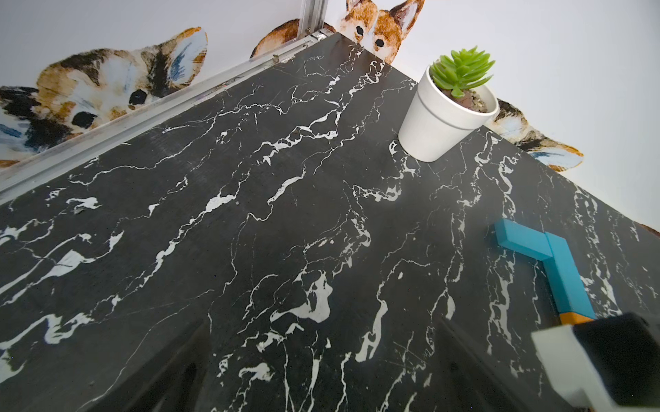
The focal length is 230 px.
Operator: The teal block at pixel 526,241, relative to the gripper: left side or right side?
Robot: Looks like right.
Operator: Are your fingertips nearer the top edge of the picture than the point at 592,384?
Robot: Yes.
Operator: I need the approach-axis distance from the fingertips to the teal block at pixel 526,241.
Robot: About 159 mm along the axis.
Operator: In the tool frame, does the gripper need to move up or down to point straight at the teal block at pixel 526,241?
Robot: Move the gripper down.
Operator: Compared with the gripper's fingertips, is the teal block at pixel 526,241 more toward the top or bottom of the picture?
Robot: The teal block at pixel 526,241 is closer to the top edge than the gripper's fingertips.
